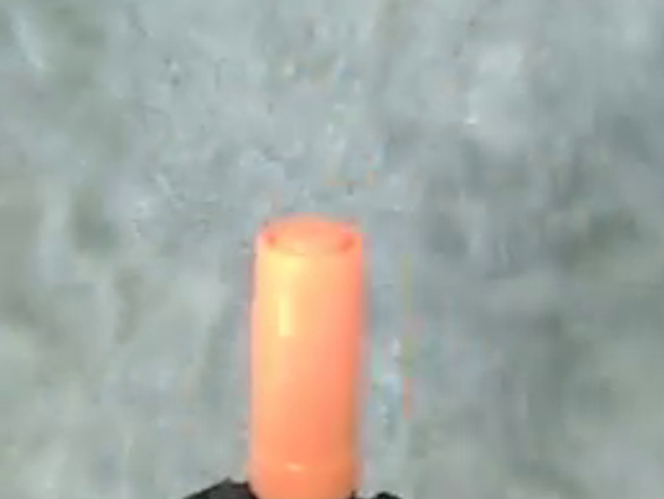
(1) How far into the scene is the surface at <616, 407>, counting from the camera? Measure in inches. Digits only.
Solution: 6
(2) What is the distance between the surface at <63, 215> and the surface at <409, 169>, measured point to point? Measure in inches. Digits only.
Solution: 2
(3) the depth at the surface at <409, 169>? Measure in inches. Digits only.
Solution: 6
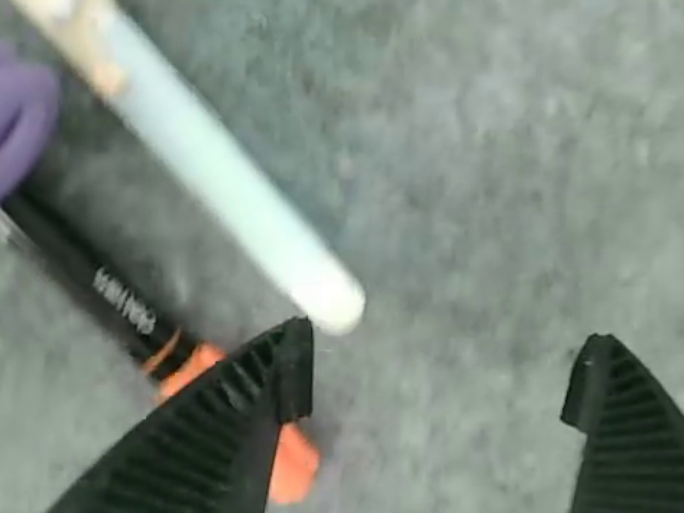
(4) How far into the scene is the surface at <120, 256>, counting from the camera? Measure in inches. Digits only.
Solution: 5
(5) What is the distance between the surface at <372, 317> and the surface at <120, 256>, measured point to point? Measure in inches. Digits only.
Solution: 2
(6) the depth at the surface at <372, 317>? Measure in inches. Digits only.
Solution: 6
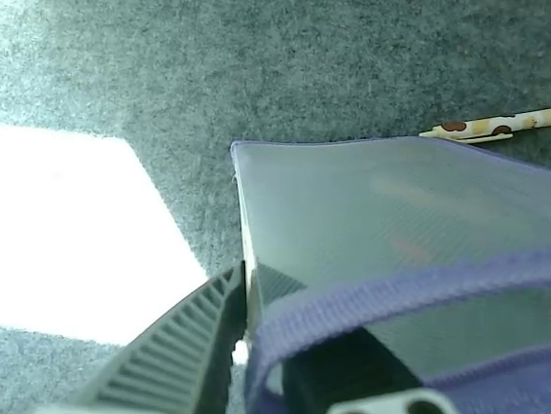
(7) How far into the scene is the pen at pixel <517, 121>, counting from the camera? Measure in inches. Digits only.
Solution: 11
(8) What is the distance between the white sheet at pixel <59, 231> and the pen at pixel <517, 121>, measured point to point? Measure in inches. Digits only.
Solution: 12
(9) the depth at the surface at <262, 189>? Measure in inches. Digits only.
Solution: 8
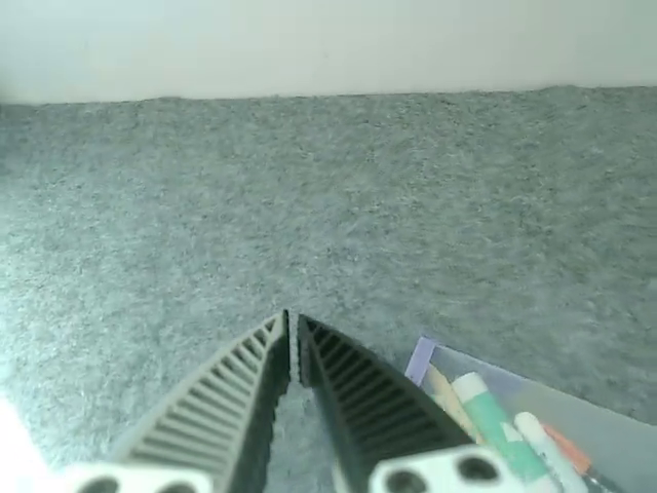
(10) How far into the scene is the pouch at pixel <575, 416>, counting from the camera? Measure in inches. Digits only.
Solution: 11
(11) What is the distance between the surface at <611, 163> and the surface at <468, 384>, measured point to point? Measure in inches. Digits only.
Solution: 11
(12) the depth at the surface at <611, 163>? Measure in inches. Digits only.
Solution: 17
